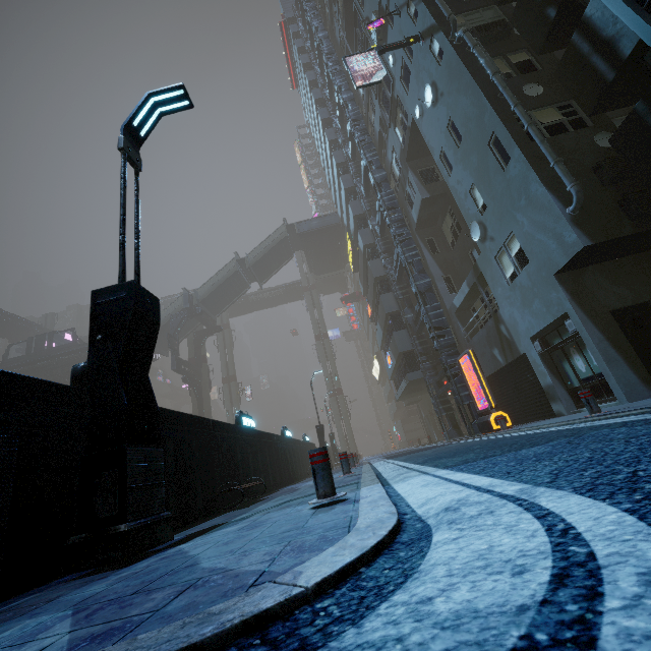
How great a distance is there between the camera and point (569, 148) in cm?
991

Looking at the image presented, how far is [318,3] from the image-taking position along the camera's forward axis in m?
31.2

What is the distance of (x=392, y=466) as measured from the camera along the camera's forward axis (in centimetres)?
802

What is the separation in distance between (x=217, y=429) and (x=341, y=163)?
27279 millimetres

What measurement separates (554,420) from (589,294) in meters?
3.89

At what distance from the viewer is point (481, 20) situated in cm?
1280

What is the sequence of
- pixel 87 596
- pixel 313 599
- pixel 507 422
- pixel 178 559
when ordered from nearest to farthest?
pixel 313 599 → pixel 87 596 → pixel 178 559 → pixel 507 422

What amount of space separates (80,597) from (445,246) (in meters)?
22.3

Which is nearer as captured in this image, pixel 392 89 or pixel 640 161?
pixel 640 161

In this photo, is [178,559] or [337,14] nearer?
[178,559]

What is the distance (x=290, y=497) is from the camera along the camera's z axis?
6.10 meters

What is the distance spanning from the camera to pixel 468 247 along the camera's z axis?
18.2m

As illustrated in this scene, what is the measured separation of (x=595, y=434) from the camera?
3.88m

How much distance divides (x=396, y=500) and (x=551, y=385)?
446 inches

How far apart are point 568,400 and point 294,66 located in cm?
5104

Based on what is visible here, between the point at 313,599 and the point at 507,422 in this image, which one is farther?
the point at 507,422

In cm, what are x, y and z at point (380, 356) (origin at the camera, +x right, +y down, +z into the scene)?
(898, 503, 5275)

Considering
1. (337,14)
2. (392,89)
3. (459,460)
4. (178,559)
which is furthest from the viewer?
(337,14)

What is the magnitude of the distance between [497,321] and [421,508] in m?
13.6

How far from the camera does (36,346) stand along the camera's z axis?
1448 inches

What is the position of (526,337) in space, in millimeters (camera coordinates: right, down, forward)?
(7585, 442, 12289)

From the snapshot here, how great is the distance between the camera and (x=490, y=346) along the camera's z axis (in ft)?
50.2

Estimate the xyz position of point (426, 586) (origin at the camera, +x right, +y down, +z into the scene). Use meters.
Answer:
(0.32, 0.81, 1.02)
